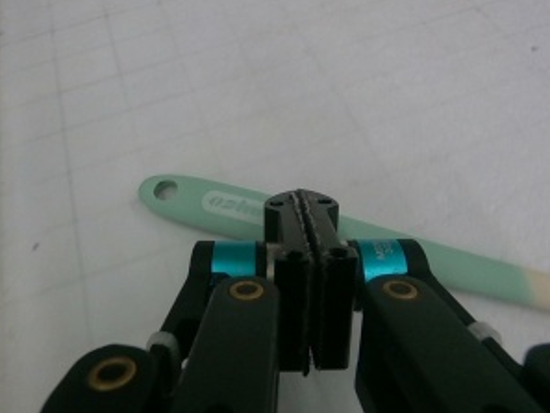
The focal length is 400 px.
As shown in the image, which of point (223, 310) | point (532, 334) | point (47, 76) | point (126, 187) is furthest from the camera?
point (47, 76)

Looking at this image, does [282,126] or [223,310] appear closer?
[223,310]

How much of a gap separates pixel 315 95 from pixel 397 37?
4.4cm

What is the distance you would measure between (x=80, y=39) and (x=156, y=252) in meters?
0.11

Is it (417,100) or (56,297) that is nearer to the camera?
(56,297)

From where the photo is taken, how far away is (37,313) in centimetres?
10.8

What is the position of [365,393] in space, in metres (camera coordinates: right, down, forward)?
(0.016, 0.033, 0.072)

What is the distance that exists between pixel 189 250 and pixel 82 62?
0.10 meters

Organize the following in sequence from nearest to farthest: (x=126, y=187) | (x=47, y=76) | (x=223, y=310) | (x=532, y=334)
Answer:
(x=223, y=310)
(x=532, y=334)
(x=126, y=187)
(x=47, y=76)

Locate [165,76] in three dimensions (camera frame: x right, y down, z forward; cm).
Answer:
(-4.2, -5.0, 15.3)

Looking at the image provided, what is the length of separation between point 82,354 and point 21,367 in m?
0.02

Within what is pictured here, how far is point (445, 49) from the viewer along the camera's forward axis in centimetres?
15.4

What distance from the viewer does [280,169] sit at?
0.13 meters

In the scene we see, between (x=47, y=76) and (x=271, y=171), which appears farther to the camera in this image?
(x=47, y=76)

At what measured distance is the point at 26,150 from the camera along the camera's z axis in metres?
0.14

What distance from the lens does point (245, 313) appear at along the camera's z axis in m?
0.06

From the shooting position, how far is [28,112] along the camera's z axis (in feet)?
0.48

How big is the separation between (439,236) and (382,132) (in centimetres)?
4.0

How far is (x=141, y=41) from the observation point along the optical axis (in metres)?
0.16

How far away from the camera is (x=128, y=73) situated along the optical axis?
0.15 m

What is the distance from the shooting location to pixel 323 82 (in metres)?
0.15

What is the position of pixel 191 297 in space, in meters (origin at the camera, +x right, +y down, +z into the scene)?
(-0.016, 0.018, 0.077)

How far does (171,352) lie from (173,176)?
0.07 meters
